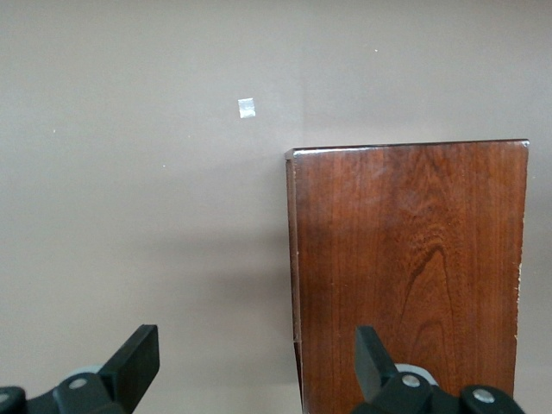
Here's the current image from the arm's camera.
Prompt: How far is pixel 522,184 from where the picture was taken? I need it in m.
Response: 0.364

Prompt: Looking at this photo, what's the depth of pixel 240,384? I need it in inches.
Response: 24.1

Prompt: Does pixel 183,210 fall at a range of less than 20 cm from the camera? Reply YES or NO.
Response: NO

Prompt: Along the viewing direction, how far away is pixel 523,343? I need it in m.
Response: 0.623

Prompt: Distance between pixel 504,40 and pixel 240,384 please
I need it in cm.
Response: 74.5

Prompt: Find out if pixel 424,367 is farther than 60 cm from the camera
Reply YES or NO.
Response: NO

